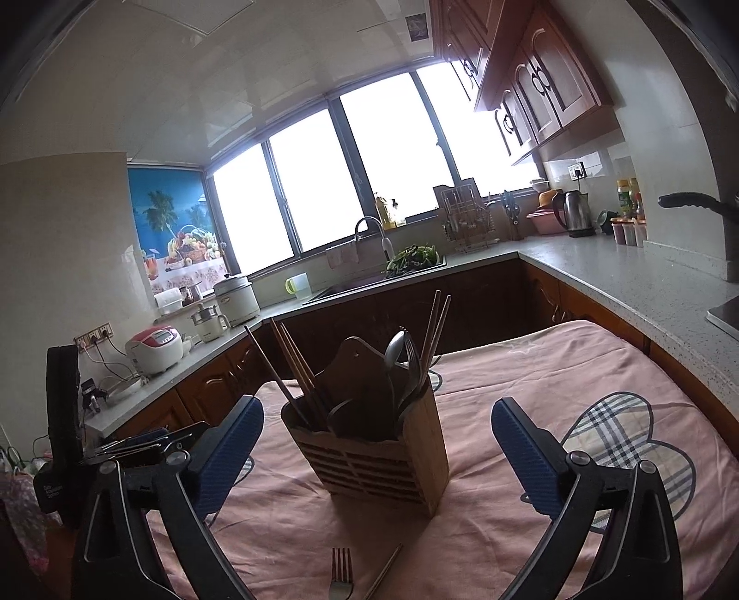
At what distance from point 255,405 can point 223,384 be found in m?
1.340

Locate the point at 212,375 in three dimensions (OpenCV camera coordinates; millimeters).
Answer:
(-767, 278, 1160)

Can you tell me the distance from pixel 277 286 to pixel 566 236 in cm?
199.4

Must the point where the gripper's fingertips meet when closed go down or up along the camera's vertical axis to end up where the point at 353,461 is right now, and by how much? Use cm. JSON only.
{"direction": "down", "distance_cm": 10.4}

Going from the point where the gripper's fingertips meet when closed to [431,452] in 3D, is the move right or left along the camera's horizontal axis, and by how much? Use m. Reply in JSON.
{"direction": "right", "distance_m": 0.051}

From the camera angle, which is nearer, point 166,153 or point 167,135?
point 167,135

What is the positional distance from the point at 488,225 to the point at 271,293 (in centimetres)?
166.6

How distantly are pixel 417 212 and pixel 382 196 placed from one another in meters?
0.277

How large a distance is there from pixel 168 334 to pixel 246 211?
1500mm

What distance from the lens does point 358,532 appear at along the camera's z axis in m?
0.240

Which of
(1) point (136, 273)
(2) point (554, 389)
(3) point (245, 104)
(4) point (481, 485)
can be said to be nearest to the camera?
(4) point (481, 485)

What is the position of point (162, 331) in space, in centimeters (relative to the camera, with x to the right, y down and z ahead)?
(-105.0, 7.1, 111.8)

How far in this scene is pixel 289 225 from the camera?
2.155m

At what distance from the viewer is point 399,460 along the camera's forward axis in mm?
220

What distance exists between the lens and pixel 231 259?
91.74 inches

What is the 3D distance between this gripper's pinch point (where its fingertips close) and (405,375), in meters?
0.136

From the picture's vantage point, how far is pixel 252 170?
208.3 centimetres

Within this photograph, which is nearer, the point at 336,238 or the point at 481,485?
the point at 481,485

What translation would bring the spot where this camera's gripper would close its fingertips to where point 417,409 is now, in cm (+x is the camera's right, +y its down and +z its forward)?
(3.4, 4.1, 9.8)

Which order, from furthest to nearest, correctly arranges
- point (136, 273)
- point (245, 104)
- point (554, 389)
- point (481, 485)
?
point (245, 104) → point (136, 273) → point (554, 389) → point (481, 485)

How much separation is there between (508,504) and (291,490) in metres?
0.272

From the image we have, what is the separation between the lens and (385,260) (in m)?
1.849

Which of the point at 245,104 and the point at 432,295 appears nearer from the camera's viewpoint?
the point at 432,295

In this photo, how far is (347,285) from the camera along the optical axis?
181.1 centimetres

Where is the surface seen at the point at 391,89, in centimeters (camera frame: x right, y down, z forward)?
(12.1, -173.2, 165.3)

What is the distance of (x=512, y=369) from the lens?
0.441m

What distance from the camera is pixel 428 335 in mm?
241
